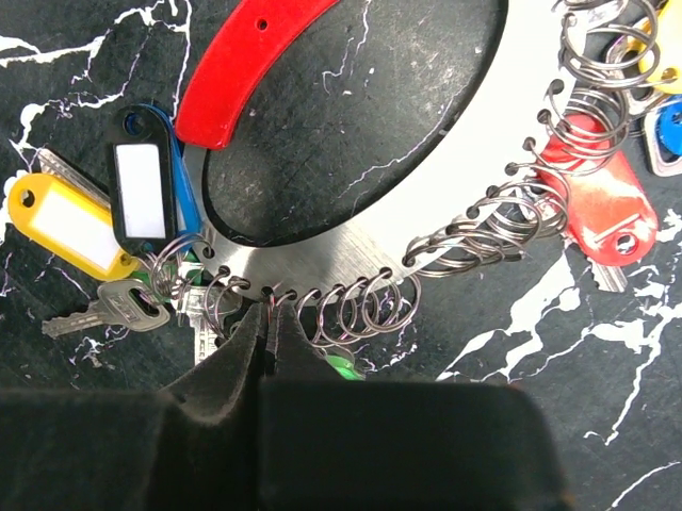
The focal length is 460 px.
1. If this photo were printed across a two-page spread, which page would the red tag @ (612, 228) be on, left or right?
right
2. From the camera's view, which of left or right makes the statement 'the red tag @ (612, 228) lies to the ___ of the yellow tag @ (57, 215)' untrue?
left
